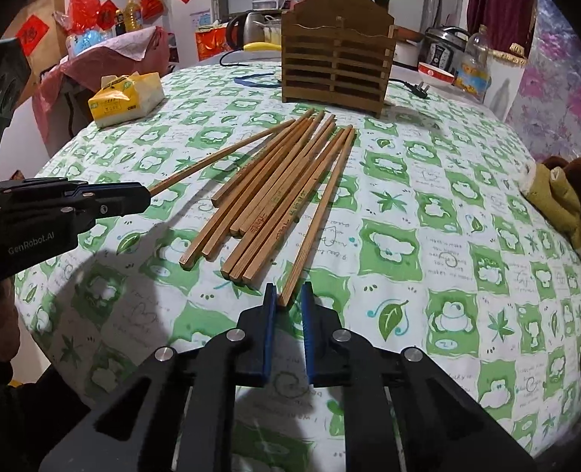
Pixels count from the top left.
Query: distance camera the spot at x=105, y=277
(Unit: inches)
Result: Depth: 5.0in.
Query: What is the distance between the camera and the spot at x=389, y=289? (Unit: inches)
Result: Depth: 5.0in.
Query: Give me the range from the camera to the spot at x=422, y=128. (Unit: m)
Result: I'd estimate 0.260m.
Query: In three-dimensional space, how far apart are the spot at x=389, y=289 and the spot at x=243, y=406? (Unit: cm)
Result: Straight line: 10.4cm.
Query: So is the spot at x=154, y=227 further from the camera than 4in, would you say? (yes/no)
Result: yes
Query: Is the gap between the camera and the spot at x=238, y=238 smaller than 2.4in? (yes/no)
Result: no
